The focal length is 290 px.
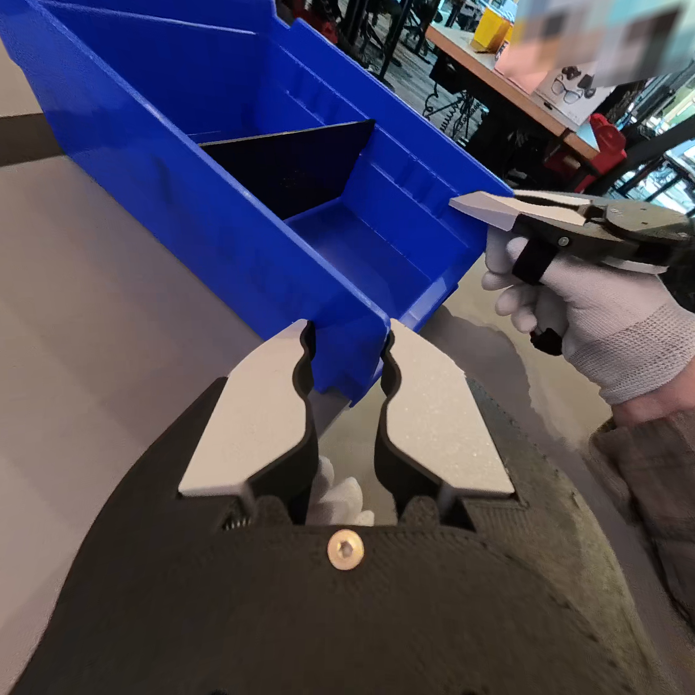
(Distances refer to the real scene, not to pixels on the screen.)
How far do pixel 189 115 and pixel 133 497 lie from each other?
329mm

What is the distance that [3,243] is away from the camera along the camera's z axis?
16.8cm

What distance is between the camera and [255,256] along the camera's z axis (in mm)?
140

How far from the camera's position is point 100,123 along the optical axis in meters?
0.15

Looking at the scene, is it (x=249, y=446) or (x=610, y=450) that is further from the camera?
(x=610, y=450)

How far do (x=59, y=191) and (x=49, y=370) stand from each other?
13.6cm

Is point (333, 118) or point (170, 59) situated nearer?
point (170, 59)

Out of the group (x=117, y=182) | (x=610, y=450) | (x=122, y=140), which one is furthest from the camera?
(x=610, y=450)

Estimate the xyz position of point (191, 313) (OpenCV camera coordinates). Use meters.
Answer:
(-0.101, -0.022, 0.190)

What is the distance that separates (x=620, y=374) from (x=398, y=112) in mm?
271

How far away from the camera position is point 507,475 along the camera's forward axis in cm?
6.4

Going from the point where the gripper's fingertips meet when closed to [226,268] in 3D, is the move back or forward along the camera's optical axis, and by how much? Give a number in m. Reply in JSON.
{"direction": "forward", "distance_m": 0.023}

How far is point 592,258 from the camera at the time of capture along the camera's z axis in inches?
7.52

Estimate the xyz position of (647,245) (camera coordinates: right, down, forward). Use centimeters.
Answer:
(18.9, -6.4, 18.4)

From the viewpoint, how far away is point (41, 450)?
0.13 meters

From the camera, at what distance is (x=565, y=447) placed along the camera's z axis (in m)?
0.26

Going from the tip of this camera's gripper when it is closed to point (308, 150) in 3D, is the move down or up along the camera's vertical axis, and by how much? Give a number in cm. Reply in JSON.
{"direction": "up", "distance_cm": 13.5}

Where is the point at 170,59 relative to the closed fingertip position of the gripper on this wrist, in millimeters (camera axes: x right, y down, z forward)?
(-138, -213, 84)

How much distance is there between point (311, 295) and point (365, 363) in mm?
41

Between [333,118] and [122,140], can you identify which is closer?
[122,140]

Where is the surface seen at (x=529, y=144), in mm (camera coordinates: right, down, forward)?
(1034, -1155, 1657)

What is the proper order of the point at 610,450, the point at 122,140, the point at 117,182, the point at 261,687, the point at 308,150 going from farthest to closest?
the point at 610,450 → the point at 308,150 → the point at 117,182 → the point at 122,140 → the point at 261,687

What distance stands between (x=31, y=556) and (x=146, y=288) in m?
0.14

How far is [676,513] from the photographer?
20.3 centimetres

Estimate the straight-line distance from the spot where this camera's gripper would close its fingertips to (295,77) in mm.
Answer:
285

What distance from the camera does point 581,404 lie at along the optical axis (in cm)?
29.8

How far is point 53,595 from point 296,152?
10.38 inches
